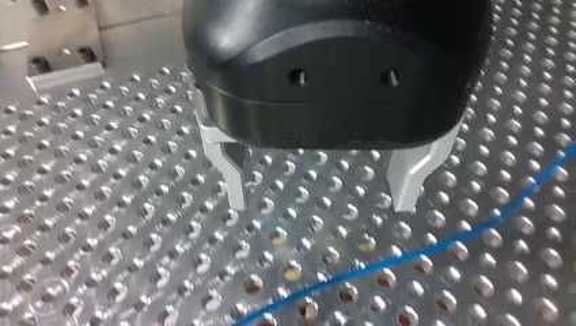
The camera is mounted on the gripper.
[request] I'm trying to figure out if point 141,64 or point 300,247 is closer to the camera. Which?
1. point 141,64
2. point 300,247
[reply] 2.
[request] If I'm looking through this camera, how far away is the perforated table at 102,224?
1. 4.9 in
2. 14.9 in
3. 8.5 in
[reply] 3.
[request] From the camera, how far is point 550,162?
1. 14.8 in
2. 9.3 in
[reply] 2.
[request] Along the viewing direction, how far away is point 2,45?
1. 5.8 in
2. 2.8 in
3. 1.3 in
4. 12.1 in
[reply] 4.
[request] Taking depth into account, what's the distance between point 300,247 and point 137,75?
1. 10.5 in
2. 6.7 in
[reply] 2.
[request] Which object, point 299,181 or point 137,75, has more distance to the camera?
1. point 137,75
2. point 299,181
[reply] 1.
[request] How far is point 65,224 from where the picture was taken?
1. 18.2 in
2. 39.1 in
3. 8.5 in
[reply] 3.
